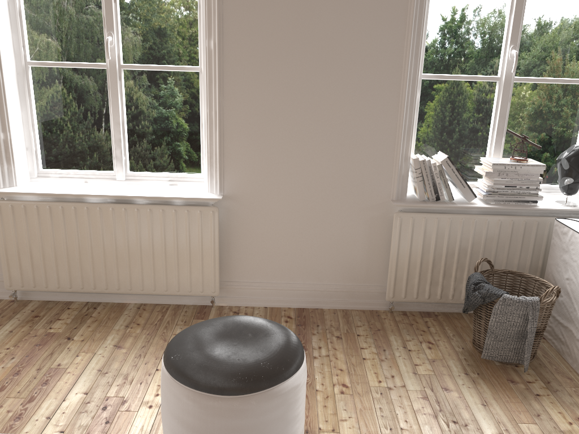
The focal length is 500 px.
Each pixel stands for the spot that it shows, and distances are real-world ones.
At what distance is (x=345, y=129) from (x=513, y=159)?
0.93 metres

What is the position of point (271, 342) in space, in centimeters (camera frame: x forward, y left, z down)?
(176, 6, 44)

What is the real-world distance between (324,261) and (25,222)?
166 cm

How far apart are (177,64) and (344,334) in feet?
5.68

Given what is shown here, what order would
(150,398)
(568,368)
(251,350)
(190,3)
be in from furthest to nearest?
(190,3)
(568,368)
(150,398)
(251,350)

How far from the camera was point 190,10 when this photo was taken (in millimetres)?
2688

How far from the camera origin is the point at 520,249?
2770mm

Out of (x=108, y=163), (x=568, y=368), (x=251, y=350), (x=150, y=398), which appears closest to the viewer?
(x=251, y=350)

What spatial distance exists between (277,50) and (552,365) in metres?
2.07

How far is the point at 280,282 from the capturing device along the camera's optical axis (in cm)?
292

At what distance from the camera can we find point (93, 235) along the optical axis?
276cm

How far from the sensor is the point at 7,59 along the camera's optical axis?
2646 mm

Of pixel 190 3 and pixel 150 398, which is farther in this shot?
pixel 190 3

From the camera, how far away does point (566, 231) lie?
2.52m

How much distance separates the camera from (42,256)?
2.79m

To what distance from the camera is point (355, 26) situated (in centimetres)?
251

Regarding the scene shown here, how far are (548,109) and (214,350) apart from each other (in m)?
2.32

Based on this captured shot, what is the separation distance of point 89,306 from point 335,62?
75.9 inches

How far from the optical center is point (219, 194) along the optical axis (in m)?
2.75

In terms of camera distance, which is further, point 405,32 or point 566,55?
point 566,55

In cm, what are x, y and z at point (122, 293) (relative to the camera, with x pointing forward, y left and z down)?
(286, 95, 44)

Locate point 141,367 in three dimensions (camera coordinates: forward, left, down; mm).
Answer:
(2322, 687, 698)
